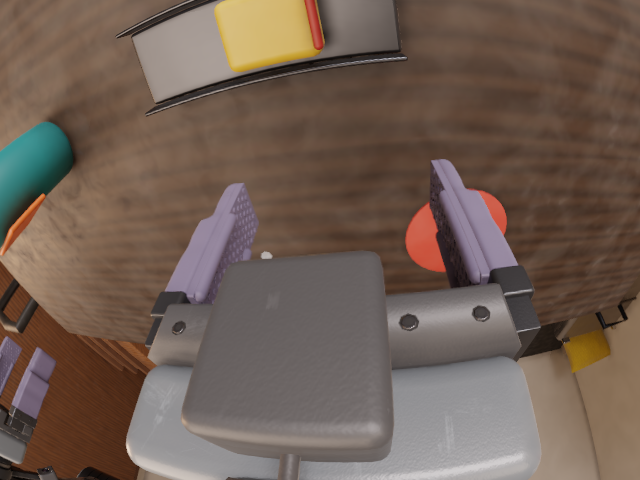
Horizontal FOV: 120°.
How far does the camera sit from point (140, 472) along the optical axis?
189.7cm

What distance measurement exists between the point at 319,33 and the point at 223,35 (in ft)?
0.176

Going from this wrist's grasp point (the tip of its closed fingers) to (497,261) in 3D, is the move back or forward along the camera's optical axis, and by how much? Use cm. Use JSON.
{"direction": "back", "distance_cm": 7.1}

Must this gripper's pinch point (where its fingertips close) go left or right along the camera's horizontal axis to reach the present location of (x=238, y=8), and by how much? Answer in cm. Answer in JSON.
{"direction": "left", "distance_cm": 5.2}

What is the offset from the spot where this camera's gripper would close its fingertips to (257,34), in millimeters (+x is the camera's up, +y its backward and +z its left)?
(85, 21, 43)

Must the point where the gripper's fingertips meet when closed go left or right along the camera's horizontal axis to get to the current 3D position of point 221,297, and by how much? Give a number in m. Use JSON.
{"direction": "left", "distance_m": 0.028}

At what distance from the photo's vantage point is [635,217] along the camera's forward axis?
23.4 centimetres

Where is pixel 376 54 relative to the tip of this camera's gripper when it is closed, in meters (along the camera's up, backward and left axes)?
(0.099, -0.020, -0.028)

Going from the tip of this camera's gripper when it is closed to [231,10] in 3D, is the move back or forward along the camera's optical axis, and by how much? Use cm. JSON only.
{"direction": "back", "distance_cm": 3.1}

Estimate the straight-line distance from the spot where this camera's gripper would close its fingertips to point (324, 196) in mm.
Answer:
103

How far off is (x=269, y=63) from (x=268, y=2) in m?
0.036

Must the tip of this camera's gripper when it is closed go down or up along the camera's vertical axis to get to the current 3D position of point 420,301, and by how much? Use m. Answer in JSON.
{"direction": "down", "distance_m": 0.039}

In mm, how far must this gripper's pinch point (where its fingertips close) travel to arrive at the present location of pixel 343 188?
98

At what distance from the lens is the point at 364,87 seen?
19.3 centimetres

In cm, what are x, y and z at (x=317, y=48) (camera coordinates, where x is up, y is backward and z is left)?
(9.7, -13.4, 0.1)

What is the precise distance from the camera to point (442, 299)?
6.9 centimetres

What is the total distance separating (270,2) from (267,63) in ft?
0.116

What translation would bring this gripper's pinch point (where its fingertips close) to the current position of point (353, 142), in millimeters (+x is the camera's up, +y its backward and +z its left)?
(49, -67, -16)

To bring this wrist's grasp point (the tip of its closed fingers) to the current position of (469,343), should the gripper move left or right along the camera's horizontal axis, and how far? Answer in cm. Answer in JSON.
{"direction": "right", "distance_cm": 2.3}

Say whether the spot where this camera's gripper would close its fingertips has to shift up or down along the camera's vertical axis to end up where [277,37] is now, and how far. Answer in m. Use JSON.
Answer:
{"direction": "up", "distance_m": 0.083}
